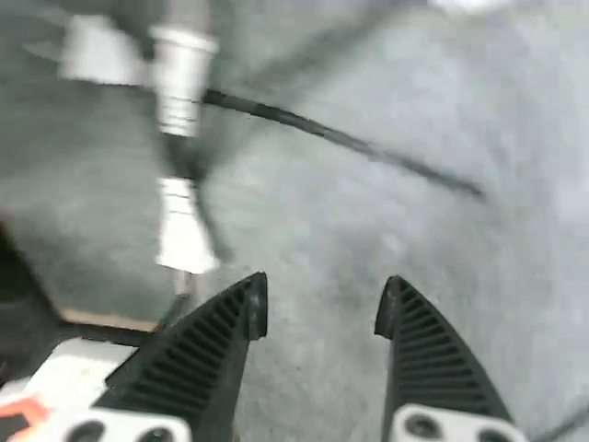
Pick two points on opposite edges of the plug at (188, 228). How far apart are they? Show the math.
Physical size ≈ 4.5 cm
Opposite edges: (186, 271), (191, 180)
Apparent size = √((191 - 186)² + (271 - 180)²) = 91 px
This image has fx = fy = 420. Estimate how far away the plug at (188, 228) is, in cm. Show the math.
Distance = focal length · physical size / apparent size = 420 · 4.5 / 91 = 20.8 cm
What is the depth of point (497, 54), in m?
0.182
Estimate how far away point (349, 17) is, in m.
0.172
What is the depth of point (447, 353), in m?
0.096
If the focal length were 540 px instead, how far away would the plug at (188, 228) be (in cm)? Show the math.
Distance = focal length · physical size / apparent size = 540 · 4.5 / 91 = 26.7 cm
